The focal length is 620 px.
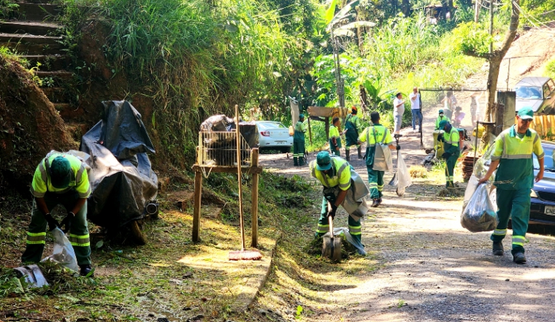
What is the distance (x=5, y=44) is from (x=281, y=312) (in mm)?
7152

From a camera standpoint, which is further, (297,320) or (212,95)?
(212,95)

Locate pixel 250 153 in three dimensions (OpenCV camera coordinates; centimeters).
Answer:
(-36, -10, 848)

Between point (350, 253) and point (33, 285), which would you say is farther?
point (350, 253)

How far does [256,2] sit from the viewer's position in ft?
47.1

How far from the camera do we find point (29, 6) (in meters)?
12.1

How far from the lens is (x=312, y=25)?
99.9ft

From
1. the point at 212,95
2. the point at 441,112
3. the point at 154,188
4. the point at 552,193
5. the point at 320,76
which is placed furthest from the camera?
the point at 320,76

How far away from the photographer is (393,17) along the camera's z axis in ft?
139

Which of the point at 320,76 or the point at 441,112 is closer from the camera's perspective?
the point at 441,112

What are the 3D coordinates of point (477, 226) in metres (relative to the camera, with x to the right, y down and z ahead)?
(2.72, 0.89, 8.48)

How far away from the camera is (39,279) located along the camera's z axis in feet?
19.2

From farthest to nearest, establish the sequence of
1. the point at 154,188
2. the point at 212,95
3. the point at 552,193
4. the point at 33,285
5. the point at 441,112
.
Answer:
the point at 441,112 → the point at 212,95 → the point at 552,193 → the point at 154,188 → the point at 33,285

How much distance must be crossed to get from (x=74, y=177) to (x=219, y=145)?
2462 mm

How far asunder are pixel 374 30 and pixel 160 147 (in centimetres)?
3011

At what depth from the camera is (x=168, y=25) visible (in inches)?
444

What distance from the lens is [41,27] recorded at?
1143cm

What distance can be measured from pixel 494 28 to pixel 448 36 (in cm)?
284

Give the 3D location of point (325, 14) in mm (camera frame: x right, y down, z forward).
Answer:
(2270, -6931, 29589)

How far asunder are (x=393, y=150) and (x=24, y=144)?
1592 cm

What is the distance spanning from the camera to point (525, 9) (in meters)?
20.9

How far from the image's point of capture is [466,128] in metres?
20.4

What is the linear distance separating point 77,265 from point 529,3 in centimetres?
1884
